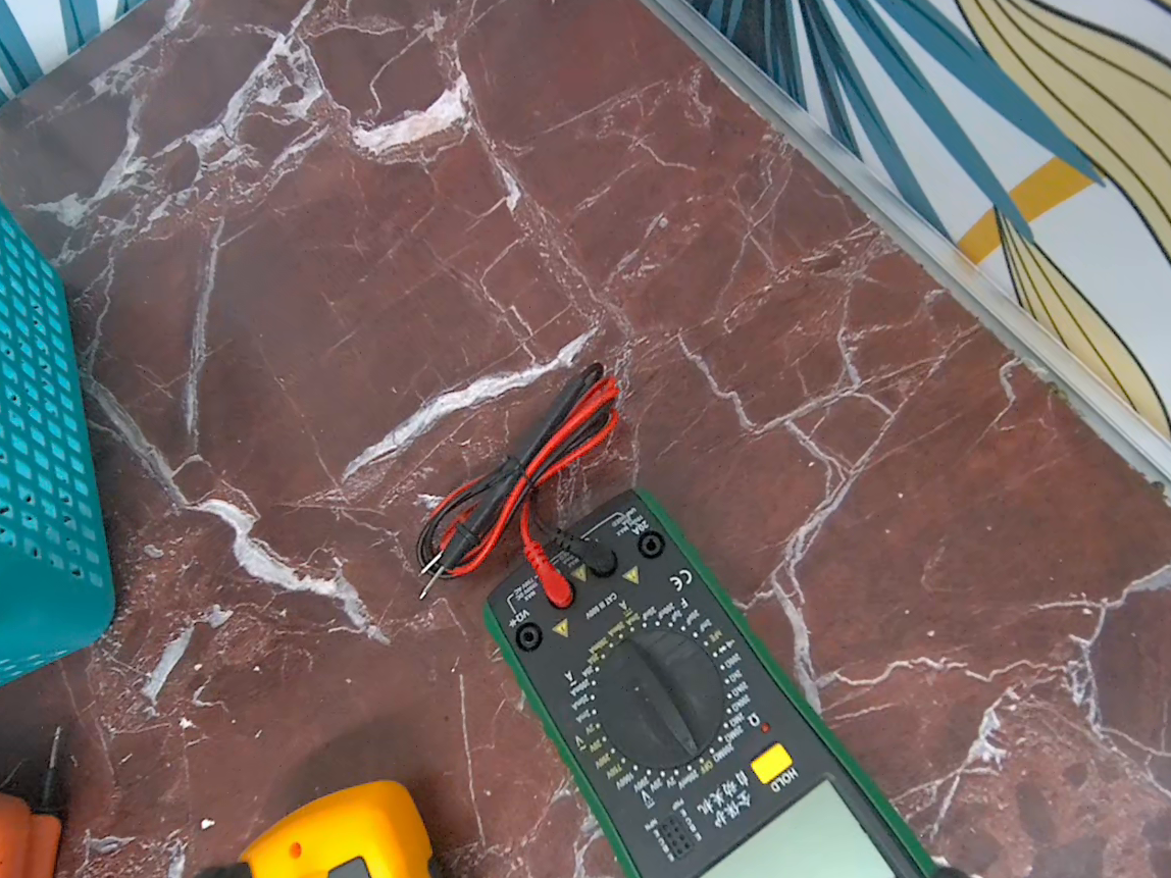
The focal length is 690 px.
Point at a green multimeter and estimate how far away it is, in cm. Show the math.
Position in the image: (779, 869)
Opposite edges: (607, 837), (805, 702)
Size in pixels = sqrt((805 - 607)^2 + (837 - 702)^2) = 240 px
Actual size ≈ 8.0 cm
Depth = focal length * actual size / size in pixels = 690 * 8.0 / 240 = 23.0 cm
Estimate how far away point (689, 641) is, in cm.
24.6
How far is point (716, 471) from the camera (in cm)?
28.8
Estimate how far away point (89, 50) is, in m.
0.41
